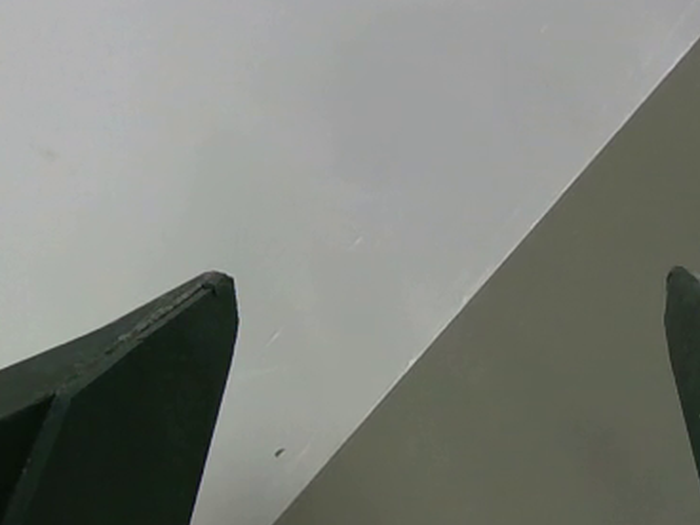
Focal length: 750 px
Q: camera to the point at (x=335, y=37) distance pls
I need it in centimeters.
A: 34.2 centimeters
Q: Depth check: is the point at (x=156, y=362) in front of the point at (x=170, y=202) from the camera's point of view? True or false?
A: true
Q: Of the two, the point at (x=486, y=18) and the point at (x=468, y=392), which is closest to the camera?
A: the point at (x=486, y=18)
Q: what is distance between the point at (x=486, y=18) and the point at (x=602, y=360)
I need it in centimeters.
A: 19.2 centimeters
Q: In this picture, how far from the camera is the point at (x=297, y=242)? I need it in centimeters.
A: 39.3 centimeters
